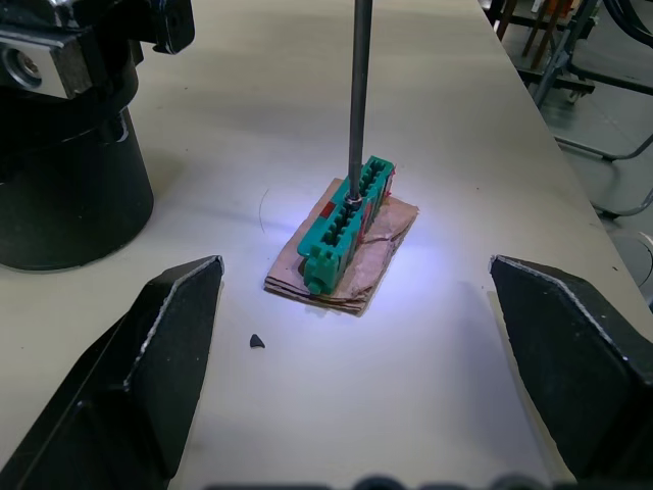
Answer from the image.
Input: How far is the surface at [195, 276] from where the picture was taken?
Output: About 79 mm from the camera.
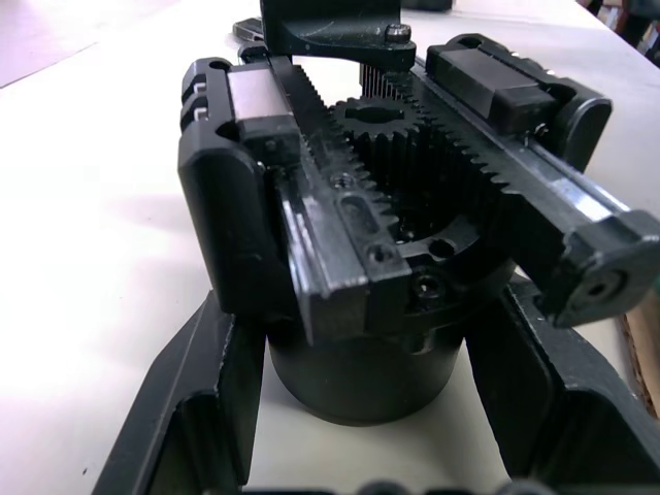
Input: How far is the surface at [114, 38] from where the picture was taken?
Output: About 266 mm from the camera.
